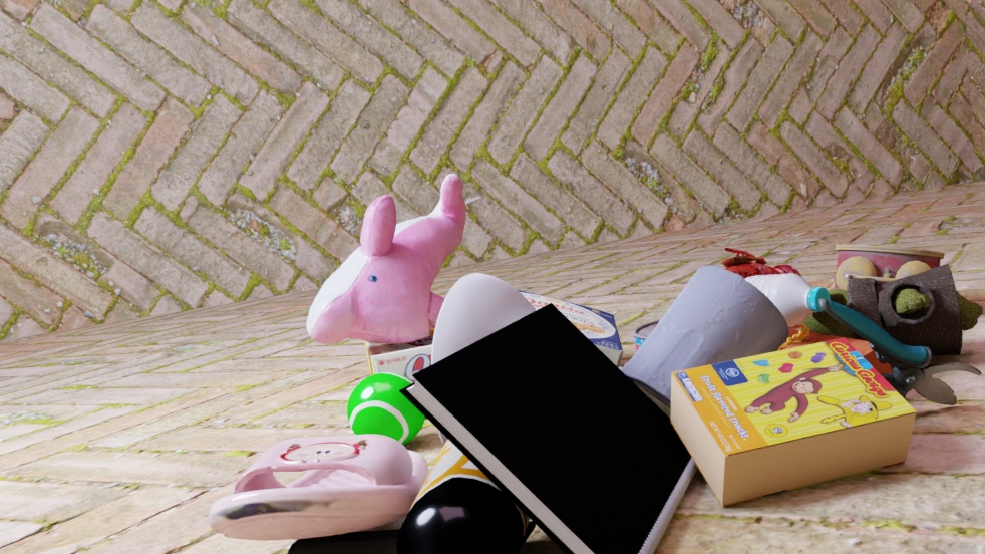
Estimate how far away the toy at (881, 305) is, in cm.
82.8
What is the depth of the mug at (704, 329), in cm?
69.0
